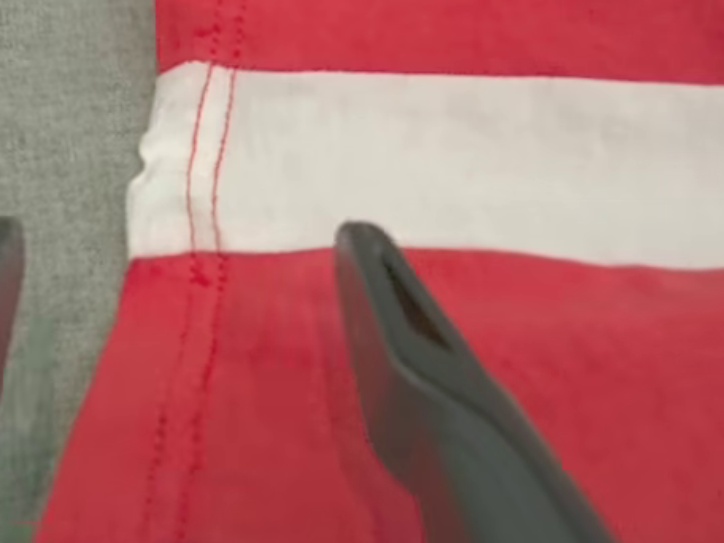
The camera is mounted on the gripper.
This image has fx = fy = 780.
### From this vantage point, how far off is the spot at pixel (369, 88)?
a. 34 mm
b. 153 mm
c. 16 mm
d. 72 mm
b

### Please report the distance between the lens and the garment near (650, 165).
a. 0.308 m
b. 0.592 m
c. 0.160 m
c

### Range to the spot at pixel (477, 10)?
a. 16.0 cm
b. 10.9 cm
a

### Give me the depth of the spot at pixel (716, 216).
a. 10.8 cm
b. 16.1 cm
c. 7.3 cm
b

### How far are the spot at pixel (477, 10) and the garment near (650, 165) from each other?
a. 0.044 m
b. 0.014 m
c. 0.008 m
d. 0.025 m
a

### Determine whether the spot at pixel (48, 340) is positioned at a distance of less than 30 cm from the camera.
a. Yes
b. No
a

